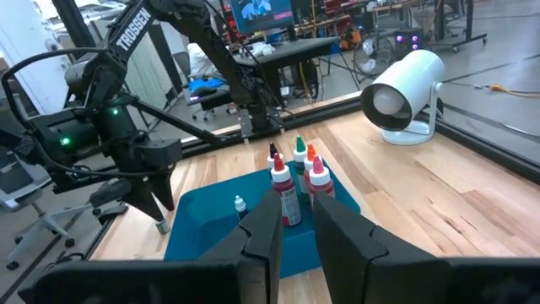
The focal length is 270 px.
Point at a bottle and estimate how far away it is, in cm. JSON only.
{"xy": [282, 181], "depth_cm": 39.9}
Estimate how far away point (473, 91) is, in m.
2.807
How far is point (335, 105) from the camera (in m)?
0.851
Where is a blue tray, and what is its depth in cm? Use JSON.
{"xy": [207, 219], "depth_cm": 49.8}
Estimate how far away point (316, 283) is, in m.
0.336
